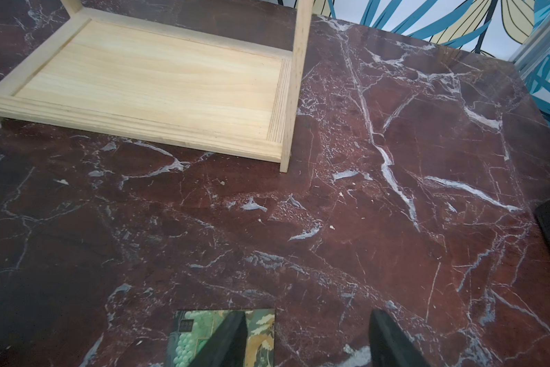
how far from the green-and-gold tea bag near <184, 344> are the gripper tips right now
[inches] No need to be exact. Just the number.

5

